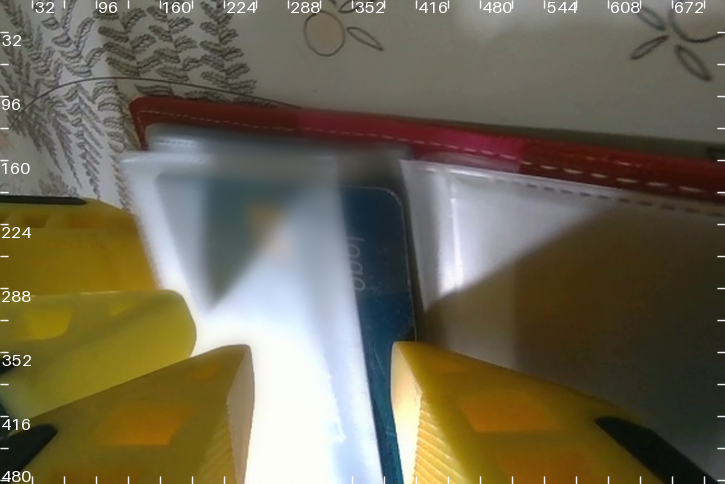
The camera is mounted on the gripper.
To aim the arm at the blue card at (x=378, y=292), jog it 0.010m to the right and 0.013m up.
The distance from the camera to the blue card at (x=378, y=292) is 0.092m.
